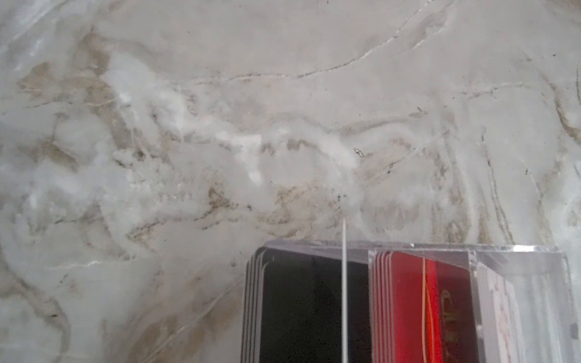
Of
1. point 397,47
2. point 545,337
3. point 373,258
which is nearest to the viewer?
point 373,258

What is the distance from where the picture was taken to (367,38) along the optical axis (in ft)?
0.720

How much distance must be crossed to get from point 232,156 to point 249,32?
68mm

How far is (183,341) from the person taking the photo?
0.184 m

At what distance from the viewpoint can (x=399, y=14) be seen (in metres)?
0.221

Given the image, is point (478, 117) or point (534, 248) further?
point (478, 117)

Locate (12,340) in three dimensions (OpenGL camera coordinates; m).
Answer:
(-0.117, -0.064, -0.196)

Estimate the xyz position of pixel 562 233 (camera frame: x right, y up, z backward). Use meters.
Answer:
(0.123, -0.022, -0.173)

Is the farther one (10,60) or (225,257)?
(10,60)

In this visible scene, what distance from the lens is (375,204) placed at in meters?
0.191

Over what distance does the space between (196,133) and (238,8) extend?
0.235 feet

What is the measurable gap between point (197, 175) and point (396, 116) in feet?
0.329

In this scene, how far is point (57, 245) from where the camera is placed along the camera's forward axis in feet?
0.678

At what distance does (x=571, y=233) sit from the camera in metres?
0.173

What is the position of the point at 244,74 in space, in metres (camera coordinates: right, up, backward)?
(-0.022, 0.052, -0.223)

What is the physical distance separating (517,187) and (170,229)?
0.162 m

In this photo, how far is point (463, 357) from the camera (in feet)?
0.429

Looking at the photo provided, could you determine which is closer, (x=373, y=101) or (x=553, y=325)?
(x=553, y=325)

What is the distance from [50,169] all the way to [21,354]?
0.258ft

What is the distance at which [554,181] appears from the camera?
0.594 feet

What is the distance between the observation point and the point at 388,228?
0.611 ft

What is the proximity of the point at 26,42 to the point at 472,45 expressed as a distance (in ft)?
0.782

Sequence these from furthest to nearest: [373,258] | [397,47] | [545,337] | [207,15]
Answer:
1. [207,15]
2. [397,47]
3. [545,337]
4. [373,258]
